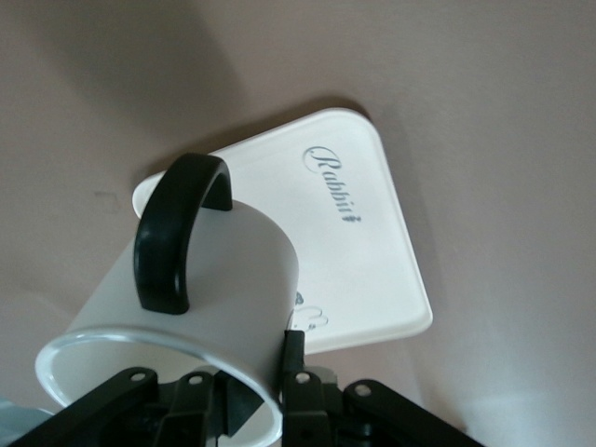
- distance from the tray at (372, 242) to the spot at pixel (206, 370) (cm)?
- 24.7 cm.
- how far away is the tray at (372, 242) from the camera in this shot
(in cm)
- 34.7 cm.
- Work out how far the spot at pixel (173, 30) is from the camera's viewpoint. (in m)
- 0.232 m.
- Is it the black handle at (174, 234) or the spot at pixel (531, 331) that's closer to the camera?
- The black handle at (174, 234).
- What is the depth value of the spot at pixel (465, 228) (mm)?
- 336 mm.
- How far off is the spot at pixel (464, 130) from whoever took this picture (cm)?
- 27.2 cm.
